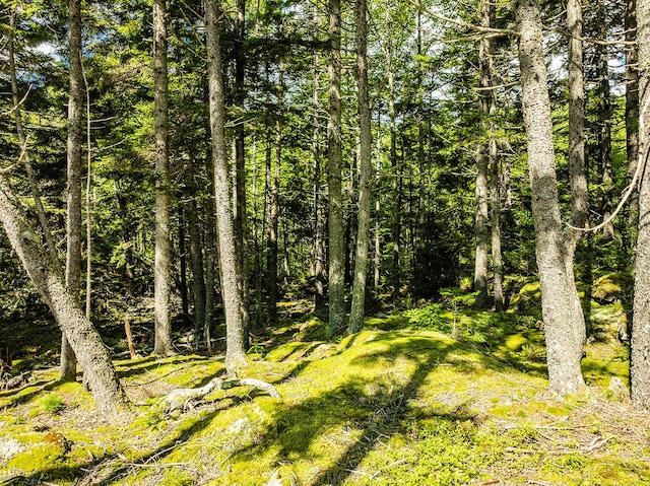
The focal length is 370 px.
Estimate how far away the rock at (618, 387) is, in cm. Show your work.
Endpoints: (609, 378), (628, 400)
True size ≈ 32.7 cm
Apparent size = √((628 − 609)² + (400 − 378)²) = 29 px
Distance from the camera = focal length × true size / apparent size = 370 × 32.7 / 29 = 417.2 cm
